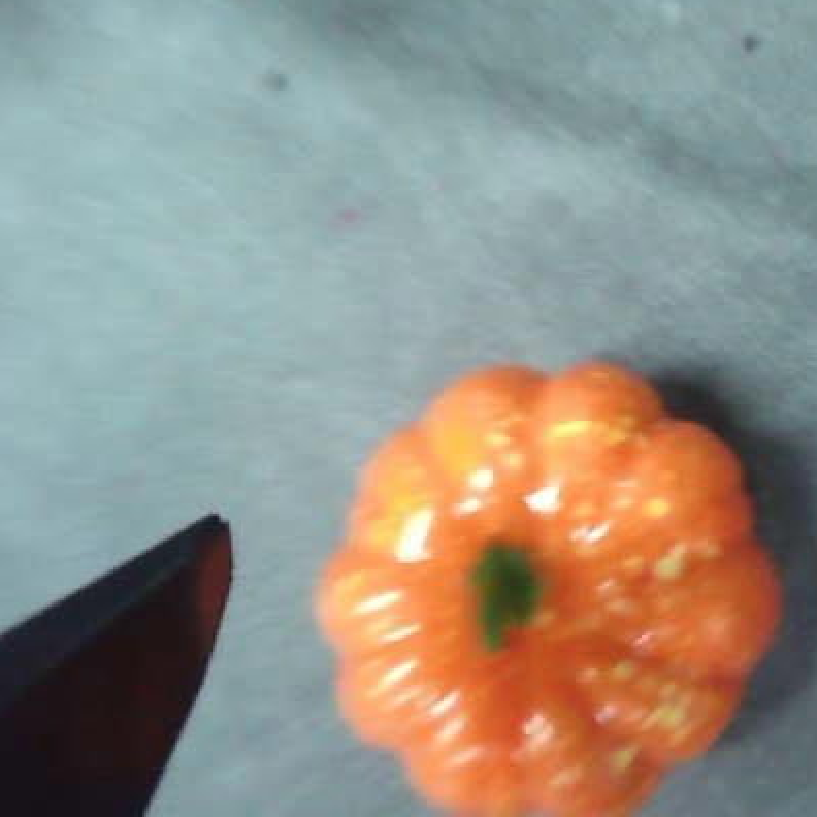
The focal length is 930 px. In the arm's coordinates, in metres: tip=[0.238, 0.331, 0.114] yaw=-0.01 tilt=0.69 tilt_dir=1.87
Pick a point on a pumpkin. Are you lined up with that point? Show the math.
Pumpkin: pixel (549, 586)
Spot straight below the gripper: (578, 552)
Gap right in the picture ≈ -0.005 m
Gap up in the picture ≈ -0.005 m
Picture right, in the arm's axes = (cos(yaw), sin(yaw)) = (cos(-0.01), sin(-0.01)) = (1.000, -0.010)
Picture up, in the arm's axes = (-sin(yaw), cos(yaw)) = (0.010, 1.000)
Move = gap right × picture right + gap up × picture up = -0.005 × (1.000, -0.010) + (-0.005) × (0.010, 1.000) = (-0.005, -0.005) m
New position = tip + move = (0.238, 0.331) + (-0.005, -0.005) = (0.233, 0.326) m
Length of the move = √((-0.005)² + (-0.005)²) = 0.007 m
Lined up (within 0.02 m)? 0.007 < 0.02, so yes
